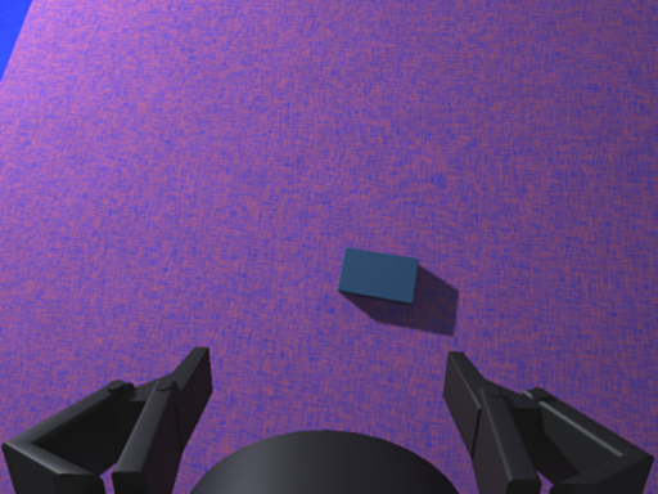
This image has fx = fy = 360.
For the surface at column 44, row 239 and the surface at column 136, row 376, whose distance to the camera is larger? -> The surface at column 44, row 239.
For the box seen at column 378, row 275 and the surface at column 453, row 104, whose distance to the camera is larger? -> The surface at column 453, row 104.
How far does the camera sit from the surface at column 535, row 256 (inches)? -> 17.2 inches.
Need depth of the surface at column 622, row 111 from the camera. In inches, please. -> 18.3 inches.
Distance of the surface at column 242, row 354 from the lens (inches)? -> 18.0 inches.
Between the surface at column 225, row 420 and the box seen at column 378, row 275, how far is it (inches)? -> 10.1 inches.
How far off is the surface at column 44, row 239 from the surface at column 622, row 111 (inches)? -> 32.6 inches.
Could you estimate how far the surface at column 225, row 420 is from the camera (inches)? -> 17.4 inches.
